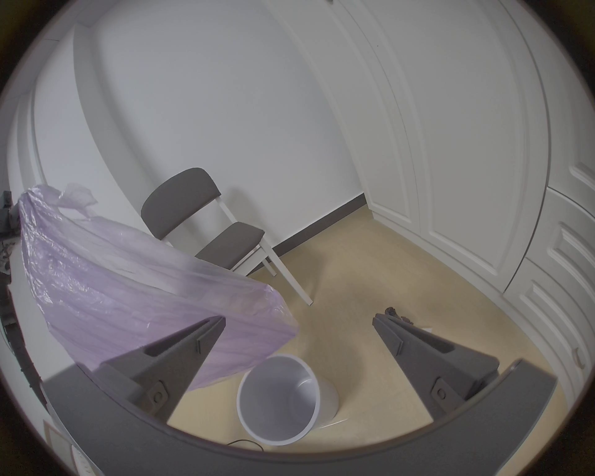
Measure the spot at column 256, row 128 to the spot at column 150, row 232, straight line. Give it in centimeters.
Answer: It comes to 78 cm.
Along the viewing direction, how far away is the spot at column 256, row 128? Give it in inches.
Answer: The camera is 31 in from the spot at column 256, row 128.
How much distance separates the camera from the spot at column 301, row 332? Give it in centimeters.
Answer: 63 cm or so.
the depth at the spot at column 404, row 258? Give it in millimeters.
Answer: The spot at column 404, row 258 sits about 652 mm away.
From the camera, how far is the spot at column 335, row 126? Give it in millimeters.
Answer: It's about 864 mm away.
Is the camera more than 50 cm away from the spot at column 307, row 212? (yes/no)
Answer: Yes.
